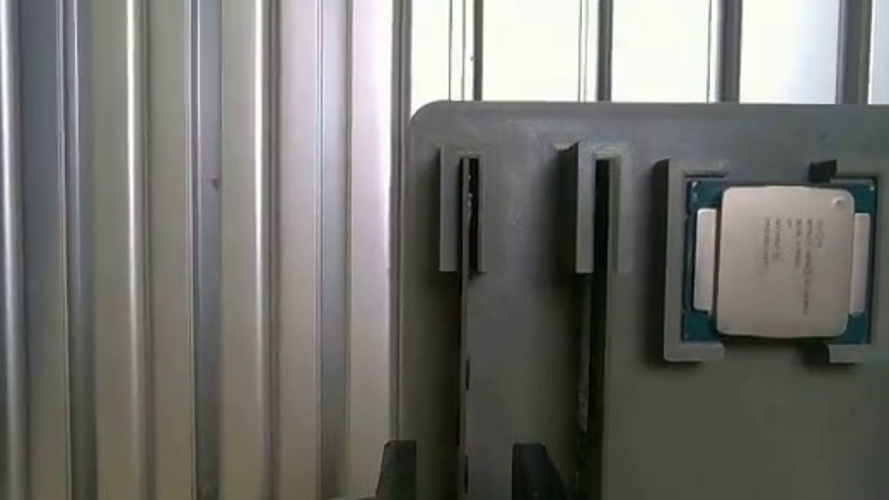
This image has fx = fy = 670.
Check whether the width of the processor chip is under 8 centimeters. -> yes
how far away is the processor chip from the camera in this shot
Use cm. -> around 18.5 centimeters
